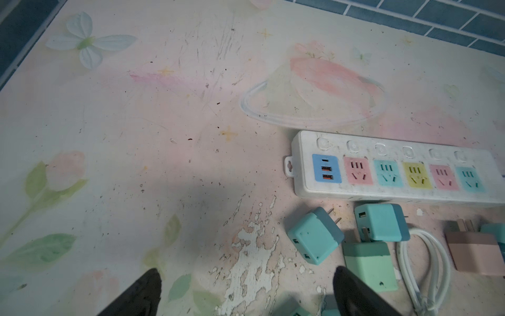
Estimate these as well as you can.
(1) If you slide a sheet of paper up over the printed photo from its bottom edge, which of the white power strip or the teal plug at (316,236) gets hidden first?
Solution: the teal plug
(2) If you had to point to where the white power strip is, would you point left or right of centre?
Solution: right
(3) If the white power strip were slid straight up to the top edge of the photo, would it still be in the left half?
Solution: no
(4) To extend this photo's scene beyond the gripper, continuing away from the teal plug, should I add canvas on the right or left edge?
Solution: left
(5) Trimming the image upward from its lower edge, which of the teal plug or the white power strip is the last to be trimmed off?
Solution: the white power strip
